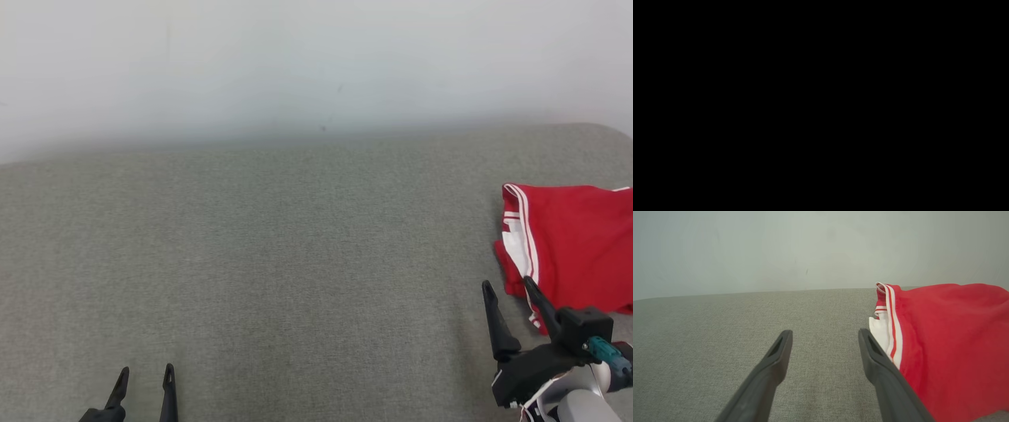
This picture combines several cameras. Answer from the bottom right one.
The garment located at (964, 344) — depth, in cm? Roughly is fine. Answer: Approx. 14 cm
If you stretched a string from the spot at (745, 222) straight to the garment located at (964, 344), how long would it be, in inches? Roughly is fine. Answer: Approx. 23 in
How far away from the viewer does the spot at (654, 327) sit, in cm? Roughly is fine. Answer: Approx. 30 cm
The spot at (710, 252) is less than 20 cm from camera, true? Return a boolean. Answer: False
